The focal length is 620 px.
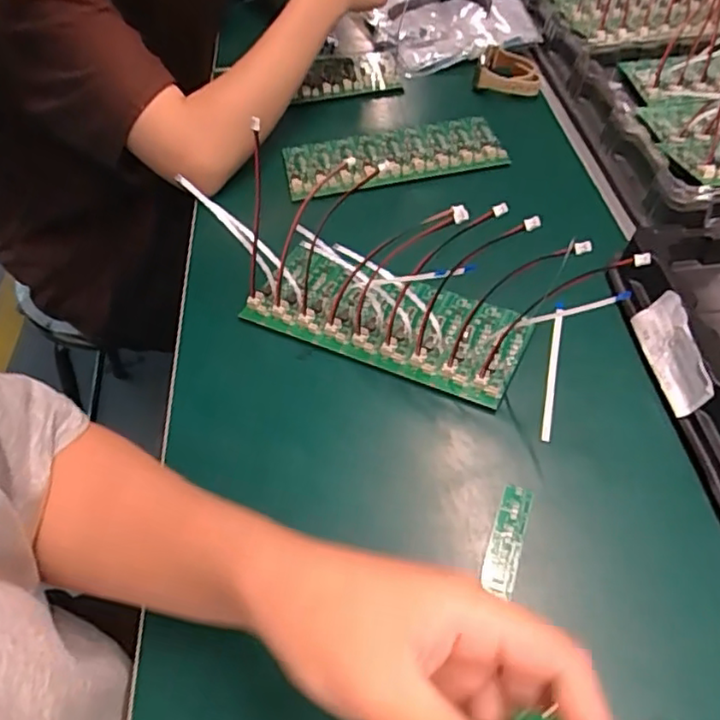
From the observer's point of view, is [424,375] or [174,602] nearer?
[174,602]

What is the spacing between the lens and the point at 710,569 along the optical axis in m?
0.324

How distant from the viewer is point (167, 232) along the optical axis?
2.049 ft

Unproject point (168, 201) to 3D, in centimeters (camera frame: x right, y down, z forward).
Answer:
(-18.0, -14.9, 58.3)

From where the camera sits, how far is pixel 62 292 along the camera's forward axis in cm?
75.0

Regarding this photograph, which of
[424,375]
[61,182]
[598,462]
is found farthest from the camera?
[61,182]

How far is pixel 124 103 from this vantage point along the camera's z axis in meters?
0.514

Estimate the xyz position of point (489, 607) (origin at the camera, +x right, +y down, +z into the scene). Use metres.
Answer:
(0.042, 0.081, 0.203)

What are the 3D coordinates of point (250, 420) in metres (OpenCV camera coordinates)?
(-0.073, 0.040, 0.415)

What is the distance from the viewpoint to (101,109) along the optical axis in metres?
0.518

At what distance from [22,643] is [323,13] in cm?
58.8

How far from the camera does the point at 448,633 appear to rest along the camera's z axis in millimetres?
201

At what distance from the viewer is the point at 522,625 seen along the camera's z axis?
19.8cm

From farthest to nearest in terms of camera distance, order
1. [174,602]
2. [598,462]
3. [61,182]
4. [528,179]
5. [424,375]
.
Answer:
[61,182]
[528,179]
[424,375]
[598,462]
[174,602]

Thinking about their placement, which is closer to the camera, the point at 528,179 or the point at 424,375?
the point at 424,375

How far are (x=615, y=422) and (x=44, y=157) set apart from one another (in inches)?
21.87

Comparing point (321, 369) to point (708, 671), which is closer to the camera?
point (708, 671)

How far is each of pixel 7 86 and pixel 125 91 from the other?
0.394 feet

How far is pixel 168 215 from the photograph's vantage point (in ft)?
1.969

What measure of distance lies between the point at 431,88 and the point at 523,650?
0.590m

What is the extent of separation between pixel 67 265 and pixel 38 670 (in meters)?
0.572

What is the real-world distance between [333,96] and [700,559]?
53.6 centimetres

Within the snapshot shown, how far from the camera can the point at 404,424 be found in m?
0.395
